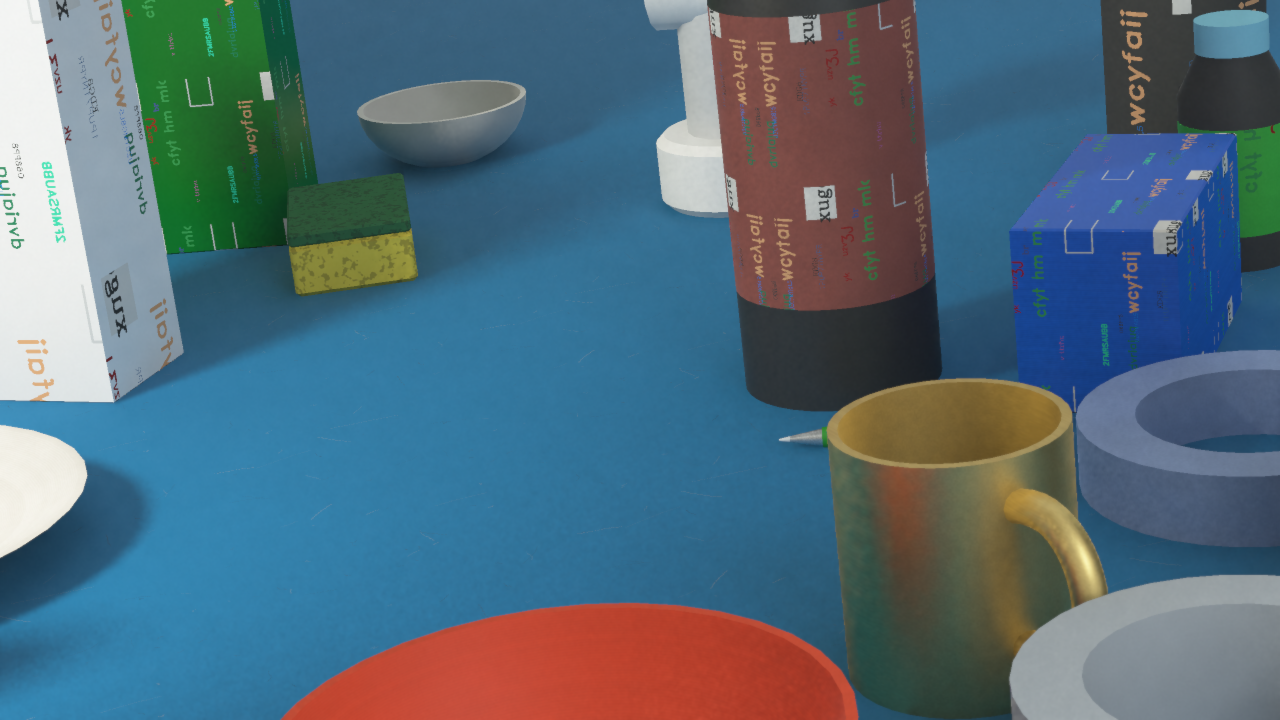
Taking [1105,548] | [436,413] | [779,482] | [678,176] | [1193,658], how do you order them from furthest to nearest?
1. [678,176]
2. [436,413]
3. [779,482]
4. [1105,548]
5. [1193,658]

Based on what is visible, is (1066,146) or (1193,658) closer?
(1193,658)

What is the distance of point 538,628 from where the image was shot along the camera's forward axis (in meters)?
0.70

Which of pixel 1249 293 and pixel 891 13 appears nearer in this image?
pixel 891 13

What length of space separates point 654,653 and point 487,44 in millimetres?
995

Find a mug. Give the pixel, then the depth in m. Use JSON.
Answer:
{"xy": [954, 538], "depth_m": 0.701}

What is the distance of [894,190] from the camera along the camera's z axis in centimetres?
93.7

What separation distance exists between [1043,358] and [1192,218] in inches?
2.86

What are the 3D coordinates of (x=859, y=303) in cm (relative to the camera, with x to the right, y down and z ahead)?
(8.1, -2.1, 94.4)

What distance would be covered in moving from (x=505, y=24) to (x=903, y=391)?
986 mm

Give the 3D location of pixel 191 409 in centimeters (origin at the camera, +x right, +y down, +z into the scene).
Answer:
(-18.2, 2.0, 103.9)

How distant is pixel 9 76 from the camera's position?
101.7 cm

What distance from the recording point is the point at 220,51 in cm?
122.2

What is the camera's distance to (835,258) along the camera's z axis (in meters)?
0.94

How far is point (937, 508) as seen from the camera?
0.70 meters

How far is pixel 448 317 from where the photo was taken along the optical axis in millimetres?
1117

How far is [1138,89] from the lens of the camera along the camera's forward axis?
116.2 cm

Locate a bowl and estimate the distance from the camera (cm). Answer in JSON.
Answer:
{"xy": [446, 134], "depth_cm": 133.3}

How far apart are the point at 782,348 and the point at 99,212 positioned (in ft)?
0.96
